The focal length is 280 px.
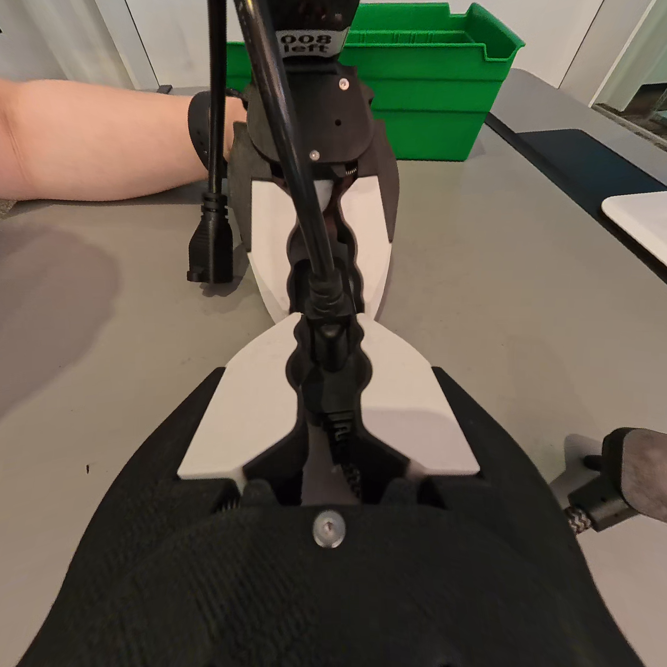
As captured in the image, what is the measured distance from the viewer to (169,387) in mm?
178

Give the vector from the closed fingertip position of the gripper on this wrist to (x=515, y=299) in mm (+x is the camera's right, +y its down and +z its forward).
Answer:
(142, -20, 72)

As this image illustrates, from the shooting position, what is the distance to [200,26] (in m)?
1.939

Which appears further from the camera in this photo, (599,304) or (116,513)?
(599,304)

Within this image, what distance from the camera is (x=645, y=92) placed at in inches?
96.63

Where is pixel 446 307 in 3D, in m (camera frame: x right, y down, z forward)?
(0.086, -0.020, 0.214)

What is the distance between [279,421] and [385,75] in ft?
1.125

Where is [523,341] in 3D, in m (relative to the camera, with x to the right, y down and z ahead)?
(0.133, 0.006, 0.196)

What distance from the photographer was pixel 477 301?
21.7cm

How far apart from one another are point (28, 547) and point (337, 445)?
0.153 m

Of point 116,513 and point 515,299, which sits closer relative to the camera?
point 116,513

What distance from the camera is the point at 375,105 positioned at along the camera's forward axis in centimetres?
29.4

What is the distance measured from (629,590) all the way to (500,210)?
11.40 inches

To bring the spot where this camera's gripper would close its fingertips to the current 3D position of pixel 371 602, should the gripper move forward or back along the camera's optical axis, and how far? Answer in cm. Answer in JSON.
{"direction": "back", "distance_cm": 10.4}

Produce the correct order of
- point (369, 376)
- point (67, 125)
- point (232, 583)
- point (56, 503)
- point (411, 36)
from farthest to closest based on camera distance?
point (411, 36)
point (67, 125)
point (56, 503)
point (369, 376)
point (232, 583)

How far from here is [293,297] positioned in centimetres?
17.9

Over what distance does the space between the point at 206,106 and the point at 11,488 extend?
0.287 metres

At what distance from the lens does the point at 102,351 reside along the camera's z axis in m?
0.193

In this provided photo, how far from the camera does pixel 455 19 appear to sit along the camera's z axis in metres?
0.369

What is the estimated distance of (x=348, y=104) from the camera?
0.160m

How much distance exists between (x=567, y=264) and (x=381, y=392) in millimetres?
252

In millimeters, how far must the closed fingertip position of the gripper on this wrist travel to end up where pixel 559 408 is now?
149

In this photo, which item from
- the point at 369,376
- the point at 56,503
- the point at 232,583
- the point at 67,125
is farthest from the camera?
the point at 67,125

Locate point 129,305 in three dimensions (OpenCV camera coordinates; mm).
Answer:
(-158, -21, 216)

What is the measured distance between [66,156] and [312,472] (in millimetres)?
336

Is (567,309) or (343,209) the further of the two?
(567,309)

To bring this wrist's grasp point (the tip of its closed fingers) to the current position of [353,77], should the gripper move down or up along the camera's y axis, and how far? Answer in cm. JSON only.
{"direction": "up", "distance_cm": 13.9}
